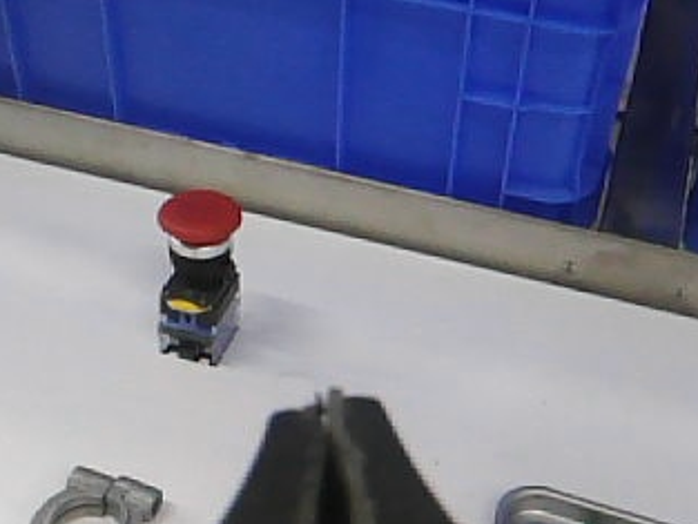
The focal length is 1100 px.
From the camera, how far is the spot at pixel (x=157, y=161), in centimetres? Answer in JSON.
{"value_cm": 64.2}
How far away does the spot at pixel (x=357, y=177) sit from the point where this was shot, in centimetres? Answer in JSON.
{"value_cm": 61.1}
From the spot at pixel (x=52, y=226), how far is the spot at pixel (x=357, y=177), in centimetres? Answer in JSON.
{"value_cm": 17.4}
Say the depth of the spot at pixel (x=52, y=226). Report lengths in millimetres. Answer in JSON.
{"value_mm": 611}
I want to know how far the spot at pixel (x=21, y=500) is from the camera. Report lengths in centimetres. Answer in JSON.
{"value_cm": 45.3}
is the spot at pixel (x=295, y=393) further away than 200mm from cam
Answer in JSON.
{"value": true}
